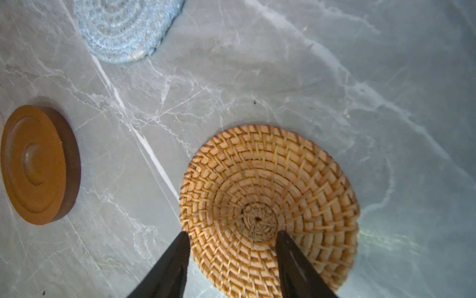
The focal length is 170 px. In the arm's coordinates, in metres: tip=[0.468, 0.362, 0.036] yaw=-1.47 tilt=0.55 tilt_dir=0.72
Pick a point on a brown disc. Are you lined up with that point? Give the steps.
Brown disc: at (40, 152)
Spot straight below the gripper: (236, 228)
Error right in the picture ~ -0.199 m
Error up in the picture ~ 0.041 m
Picture right, in the arm's axes = (cos(yaw), sin(yaw)) = (cos(-1.47), sin(-1.47)) = (0.101, -0.995)
Picture up, in the arm's axes = (-sin(yaw), cos(yaw)) = (0.995, 0.101)
Move = error right * picture right + error up * picture up = -0.199 * (0.101, -0.995) + 0.041 * (0.995, 0.101) = (0.021, 0.202) m
New position = tip + move = (0.468, 0.362) + (0.021, 0.202) = (0.489, 0.564) m
Distance to move = sqrt(0.021**2 + 0.202**2) = 0.203 m
Lined up (within 0.02 m)? 0.203 >= 0.02, so no
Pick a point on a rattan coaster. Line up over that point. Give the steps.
Rattan coaster: at (263, 184)
Spot straight below the gripper: (236, 228)
Error right in the picture ~ 0.017 m
Error up in the picture ~ 0.028 m
Picture right, in the arm's axes = (cos(yaw), sin(yaw)) = (cos(-1.47), sin(-1.47)) = (0.101, -0.995)
Picture up, in the arm's axes = (-sin(yaw), cos(yaw)) = (0.995, 0.101)
Move = error right * picture right + error up * picture up = 0.017 * (0.101, -0.995) + 0.028 * (0.995, 0.101) = (0.030, -0.014) m
New position = tip + move = (0.468, 0.362) + (0.030, -0.014) = (0.498, 0.348) m
Distance to move = sqrt(0.030**2 + (-0.014)**2) = 0.033 m
Lined up before moving (within 0.02 m)? 0.033 >= 0.02, so no
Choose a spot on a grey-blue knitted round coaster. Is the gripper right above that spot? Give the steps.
Grey-blue knitted round coaster: at (123, 27)
Spot straight below the gripper: (236, 228)
Error right in the picture ~ -0.089 m
Error up in the picture ~ 0.133 m
Picture right, in the arm's axes = (cos(yaw), sin(yaw)) = (cos(-1.47), sin(-1.47)) = (0.101, -0.995)
Picture up, in the arm's axes = (-sin(yaw), cos(yaw)) = (0.995, 0.101)
Move = error right * picture right + error up * picture up = -0.089 * (0.101, -0.995) + 0.133 * (0.995, 0.101) = (0.123, 0.102) m
New position = tip + move = (0.468, 0.362) + (0.123, 0.102) = (0.591, 0.464) m
Distance to move = sqrt(0.123**2 + 0.102**2) = 0.160 m
Lined up (within 0.02 m)? 0.160 >= 0.02, so no
